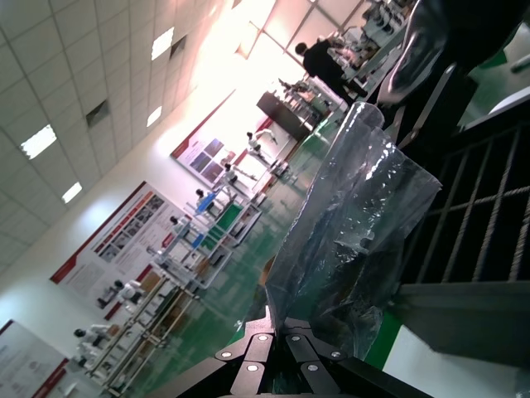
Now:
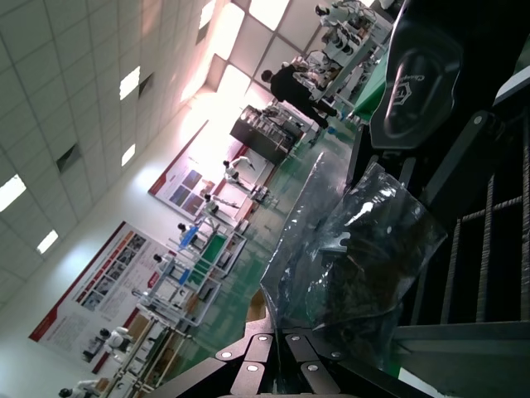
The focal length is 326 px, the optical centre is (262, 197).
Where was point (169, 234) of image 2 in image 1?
[187, 198]
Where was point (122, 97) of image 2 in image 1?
[153, 57]
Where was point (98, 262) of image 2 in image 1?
[117, 217]
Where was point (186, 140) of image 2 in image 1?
[212, 107]
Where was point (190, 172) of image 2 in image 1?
[213, 140]
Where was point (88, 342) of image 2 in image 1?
[102, 291]
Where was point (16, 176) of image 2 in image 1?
[48, 125]
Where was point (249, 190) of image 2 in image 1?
[269, 164]
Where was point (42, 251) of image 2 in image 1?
[66, 201]
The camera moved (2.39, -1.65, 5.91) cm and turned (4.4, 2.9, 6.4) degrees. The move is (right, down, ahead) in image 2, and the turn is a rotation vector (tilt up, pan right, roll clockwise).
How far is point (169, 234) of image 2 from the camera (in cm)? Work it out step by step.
Same point in image 1: (187, 198)
Lens distortion: small
With the camera's turn undone = (187, 198) rotated by (-4.4, -2.9, -6.4) degrees = (171, 233)
Parallax in x = 171 − 169 = 2 px, too small to triangulate
Estimated depth ≈ 869.9 cm
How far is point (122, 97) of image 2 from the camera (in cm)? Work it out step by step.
Same point in image 1: (153, 57)
Lens distortion: small
With the camera's turn undone = (153, 57) rotated by (-4.4, -2.9, -6.4) degrees = (124, 97)
Parallax in x = 124 − 122 = 2 px, too small to triangulate
Estimated depth ≈ 629.3 cm
